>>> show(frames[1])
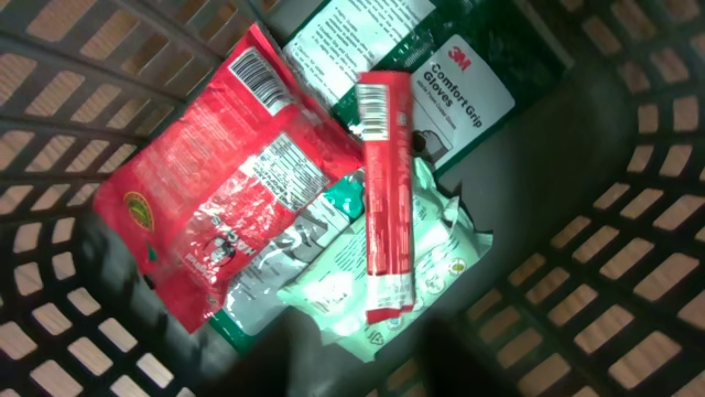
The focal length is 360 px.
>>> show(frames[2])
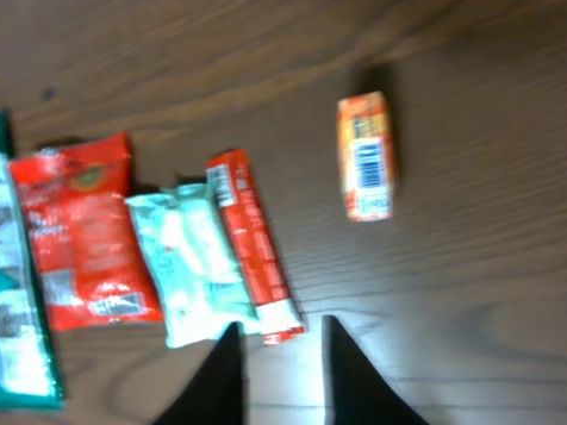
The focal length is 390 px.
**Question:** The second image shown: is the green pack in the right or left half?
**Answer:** left

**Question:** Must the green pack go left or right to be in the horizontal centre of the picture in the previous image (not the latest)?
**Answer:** left

